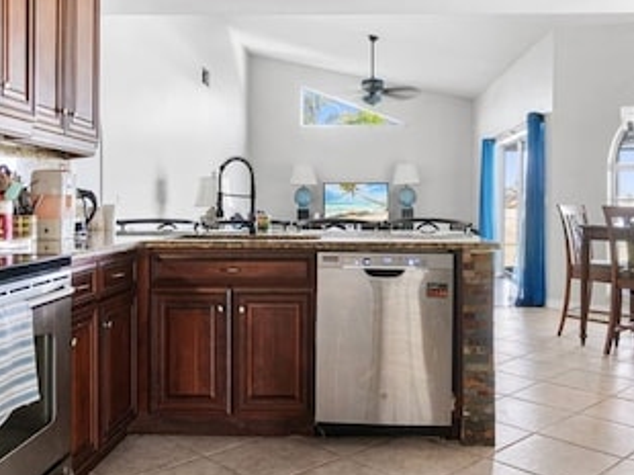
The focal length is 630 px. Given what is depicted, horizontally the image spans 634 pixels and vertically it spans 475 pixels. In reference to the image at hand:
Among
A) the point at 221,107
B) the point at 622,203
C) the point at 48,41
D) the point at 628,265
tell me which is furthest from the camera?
the point at 221,107

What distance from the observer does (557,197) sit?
6111 millimetres

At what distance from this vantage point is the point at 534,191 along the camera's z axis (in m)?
6.40

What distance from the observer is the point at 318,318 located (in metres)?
2.74

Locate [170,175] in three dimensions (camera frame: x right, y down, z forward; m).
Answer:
(-1.24, -0.55, 5.48)

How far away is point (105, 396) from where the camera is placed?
2.53 m

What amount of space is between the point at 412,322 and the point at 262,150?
7138 millimetres

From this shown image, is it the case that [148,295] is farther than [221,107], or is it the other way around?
[221,107]

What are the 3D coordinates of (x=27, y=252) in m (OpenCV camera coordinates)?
(-0.95, 0.05, 2.15)

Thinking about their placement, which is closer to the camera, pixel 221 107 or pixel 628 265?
pixel 628 265

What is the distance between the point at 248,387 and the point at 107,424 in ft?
1.92

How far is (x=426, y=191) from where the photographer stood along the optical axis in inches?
371

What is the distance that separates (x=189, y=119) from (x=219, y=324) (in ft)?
11.9

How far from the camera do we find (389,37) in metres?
6.77

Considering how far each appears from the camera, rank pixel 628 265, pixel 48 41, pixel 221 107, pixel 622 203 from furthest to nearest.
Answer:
pixel 221 107, pixel 622 203, pixel 628 265, pixel 48 41

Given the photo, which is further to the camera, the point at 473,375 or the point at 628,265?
the point at 628,265

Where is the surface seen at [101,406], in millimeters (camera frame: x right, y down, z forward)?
(-819, 641, 2505)

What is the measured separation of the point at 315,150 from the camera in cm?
948

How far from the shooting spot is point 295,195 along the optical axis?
31.0 feet

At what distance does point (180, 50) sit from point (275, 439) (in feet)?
12.9

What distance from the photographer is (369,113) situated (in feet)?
30.9

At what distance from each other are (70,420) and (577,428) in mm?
2173

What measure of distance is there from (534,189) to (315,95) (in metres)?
4.16
